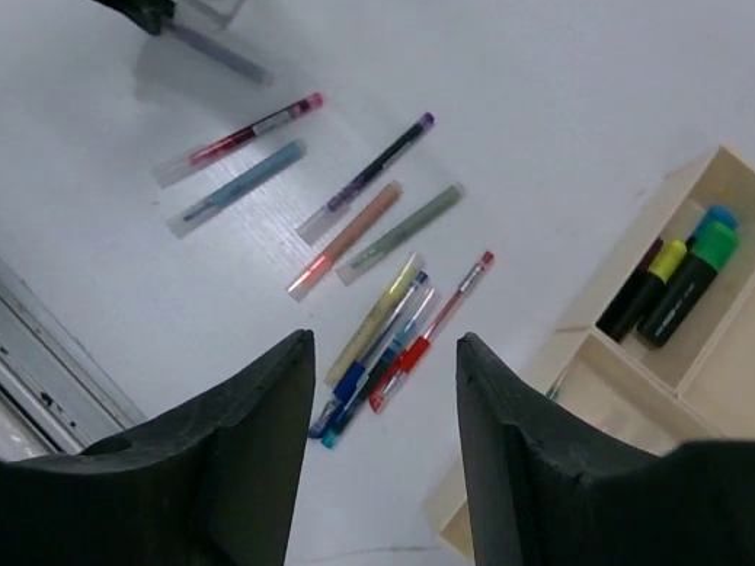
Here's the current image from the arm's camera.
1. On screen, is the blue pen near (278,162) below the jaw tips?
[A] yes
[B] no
[B] no
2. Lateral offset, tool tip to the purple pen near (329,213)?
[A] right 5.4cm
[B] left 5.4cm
[B] left 5.4cm
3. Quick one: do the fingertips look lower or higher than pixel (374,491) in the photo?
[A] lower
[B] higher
[B] higher
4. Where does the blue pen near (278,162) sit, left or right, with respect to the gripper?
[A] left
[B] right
[A] left
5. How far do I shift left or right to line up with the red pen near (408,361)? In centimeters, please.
right 0.7cm
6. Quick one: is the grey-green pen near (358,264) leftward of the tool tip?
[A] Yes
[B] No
[A] Yes
